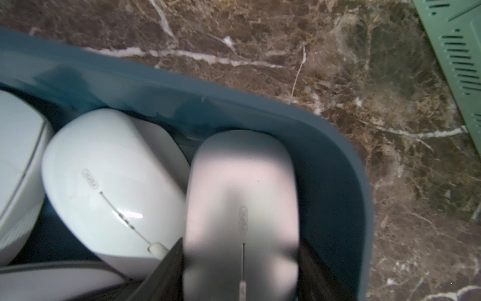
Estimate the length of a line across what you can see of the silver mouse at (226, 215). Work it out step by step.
Physical size: about 5.4 cm
Edge pixels: (186, 215), (298, 216)
Apparent size = sqrt((298 - 186)^2 + (216 - 215)^2) = 112 px
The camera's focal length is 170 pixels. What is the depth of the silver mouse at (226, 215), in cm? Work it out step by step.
Distance = focal length * physical size / apparent size = 170 * 5.4 / 112 = 8.2 cm
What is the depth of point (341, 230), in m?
0.089
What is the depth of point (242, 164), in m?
0.086
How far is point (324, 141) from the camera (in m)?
0.076
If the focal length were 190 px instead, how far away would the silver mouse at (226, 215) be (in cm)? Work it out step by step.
Distance = focal length * physical size / apparent size = 190 * 5.4 / 112 = 9.2 cm
